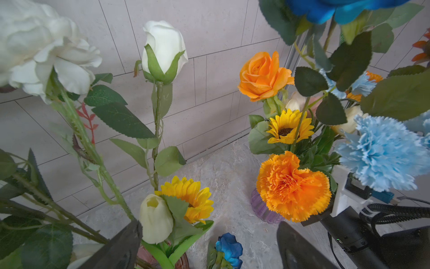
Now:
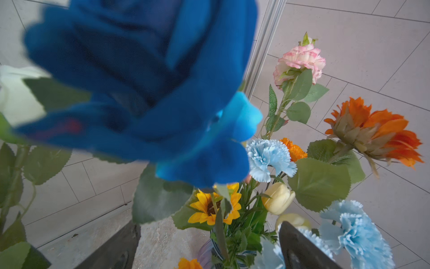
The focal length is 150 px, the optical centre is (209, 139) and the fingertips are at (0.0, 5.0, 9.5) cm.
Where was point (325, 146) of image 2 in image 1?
[410, 71]
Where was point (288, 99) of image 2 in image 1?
[365, 26]
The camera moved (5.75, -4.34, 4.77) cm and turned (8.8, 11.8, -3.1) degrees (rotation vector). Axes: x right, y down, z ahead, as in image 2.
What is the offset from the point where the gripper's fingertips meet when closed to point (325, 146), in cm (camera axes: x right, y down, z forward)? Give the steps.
Match in image 1: (410, 71)
Lens distortion: small, but non-square pixels can throw off triangulation
Estimated depth ≈ 20.0 cm
Right of the camera = (x − centre x) × depth ÷ focal length = (325 − 209) × 20.0 ÷ 150 = 15.5 cm
Down from the camera = (y − centre y) × depth ÷ focal length = (146 − 139) × 20.0 ÷ 150 = 0.9 cm
Offset = (right, down, depth) − fingertips = (15.5, 0.9, 20.0) − (0.0, 5.0, 9.5) = (15.5, -4.1, 10.5) cm
Between the fingers? no
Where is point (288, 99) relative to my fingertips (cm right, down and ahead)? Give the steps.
Match in image 1: (365, 26)
Lens distortion: small, but non-square pixels can throw off triangulation
Estimated depth ≈ 26.1 cm
Right of the camera ≈ 13.6 cm
Down from the camera ≈ -6.6 cm
Offset = (right, down, depth) − fingertips = (13.6, -6.6, 26.1) − (0.0, 5.0, 9.5) = (13.6, -11.6, 16.6) cm
Between the fingers? no
